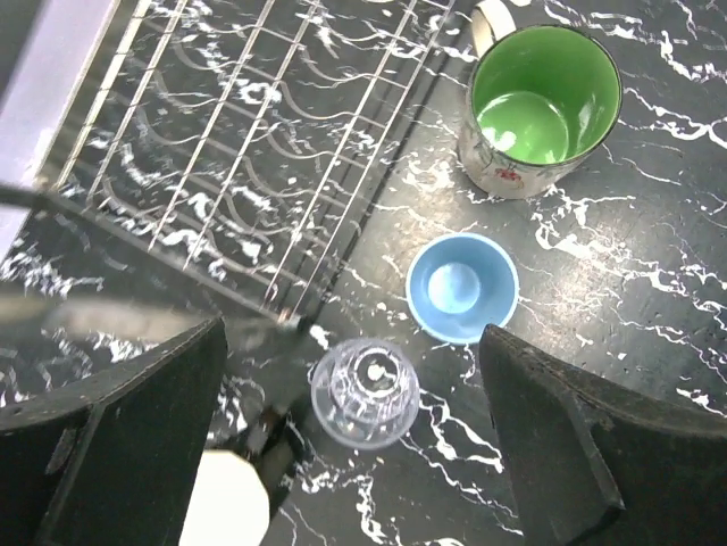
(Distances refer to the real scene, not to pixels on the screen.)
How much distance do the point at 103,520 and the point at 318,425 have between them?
1.218 ft

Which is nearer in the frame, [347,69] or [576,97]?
[576,97]

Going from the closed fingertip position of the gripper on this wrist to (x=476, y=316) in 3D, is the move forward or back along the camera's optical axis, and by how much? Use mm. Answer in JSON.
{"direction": "forward", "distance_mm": 237}

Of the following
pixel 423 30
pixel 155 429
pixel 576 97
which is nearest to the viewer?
pixel 155 429

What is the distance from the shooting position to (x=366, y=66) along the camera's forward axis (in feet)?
1.43

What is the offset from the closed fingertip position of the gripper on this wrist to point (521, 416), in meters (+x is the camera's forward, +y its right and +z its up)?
(-0.041, 0.043, -0.015)

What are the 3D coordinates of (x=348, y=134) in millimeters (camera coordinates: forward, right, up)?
(435, -7, 138)

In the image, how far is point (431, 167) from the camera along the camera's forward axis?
0.42 meters

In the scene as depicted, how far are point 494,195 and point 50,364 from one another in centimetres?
50.3

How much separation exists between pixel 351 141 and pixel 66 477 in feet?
1.33

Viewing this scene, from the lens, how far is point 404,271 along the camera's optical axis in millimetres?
426

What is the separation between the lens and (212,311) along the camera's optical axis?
1.500ft

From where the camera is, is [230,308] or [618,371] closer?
[618,371]

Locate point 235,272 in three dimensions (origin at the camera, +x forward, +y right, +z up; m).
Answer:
(0.454, -0.122, 0.004)

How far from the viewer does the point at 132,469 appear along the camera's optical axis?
3.49 inches

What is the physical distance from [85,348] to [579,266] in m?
0.51

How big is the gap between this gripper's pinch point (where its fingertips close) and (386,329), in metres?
0.28

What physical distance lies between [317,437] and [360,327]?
0.384 feet

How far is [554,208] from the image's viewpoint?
0.40 metres

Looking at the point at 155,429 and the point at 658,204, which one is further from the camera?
the point at 658,204

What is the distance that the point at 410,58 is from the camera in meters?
0.43

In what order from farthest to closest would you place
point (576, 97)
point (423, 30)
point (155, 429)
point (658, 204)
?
point (423, 30), point (658, 204), point (576, 97), point (155, 429)

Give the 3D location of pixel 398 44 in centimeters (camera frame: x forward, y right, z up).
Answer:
(43.1, 4.2, 22.5)

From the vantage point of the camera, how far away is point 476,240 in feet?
1.04

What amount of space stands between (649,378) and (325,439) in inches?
11.83

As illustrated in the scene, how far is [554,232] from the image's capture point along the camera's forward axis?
40.4 cm

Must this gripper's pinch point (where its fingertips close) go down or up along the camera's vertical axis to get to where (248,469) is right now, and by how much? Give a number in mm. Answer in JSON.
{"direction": "down", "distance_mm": 125}
